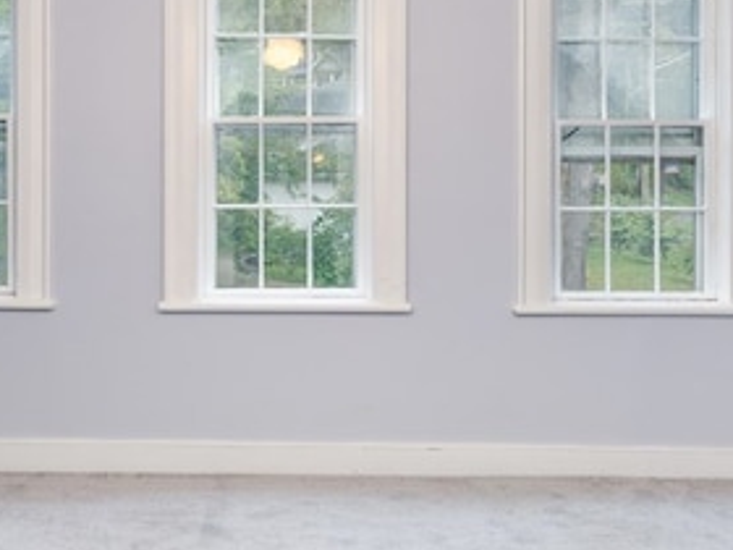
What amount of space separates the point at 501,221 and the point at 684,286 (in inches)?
31.8

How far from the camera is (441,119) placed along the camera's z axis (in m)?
3.63

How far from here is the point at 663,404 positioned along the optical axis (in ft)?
12.3

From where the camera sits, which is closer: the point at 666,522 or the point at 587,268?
the point at 666,522

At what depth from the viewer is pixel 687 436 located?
148 inches

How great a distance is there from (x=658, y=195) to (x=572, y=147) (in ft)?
1.29

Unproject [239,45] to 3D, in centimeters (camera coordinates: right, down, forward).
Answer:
(-51, -92, 363)

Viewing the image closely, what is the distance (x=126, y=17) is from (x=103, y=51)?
16 centimetres

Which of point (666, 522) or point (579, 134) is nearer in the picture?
point (666, 522)

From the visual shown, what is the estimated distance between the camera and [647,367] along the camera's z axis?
3743 mm

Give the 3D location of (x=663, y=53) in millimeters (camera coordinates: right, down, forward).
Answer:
(1175, -888, 3810)

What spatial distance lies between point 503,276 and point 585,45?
3.22ft

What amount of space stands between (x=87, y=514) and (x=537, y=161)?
6.95 ft

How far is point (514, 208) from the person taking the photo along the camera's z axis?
12.0ft

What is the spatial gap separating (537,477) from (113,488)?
1.62 meters

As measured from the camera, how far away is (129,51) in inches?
138

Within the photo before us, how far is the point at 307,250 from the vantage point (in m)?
3.72

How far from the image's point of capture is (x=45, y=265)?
11.4 ft

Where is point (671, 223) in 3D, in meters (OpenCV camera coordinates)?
(1.21, -0.21, 3.84)

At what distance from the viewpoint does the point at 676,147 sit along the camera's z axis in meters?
3.82
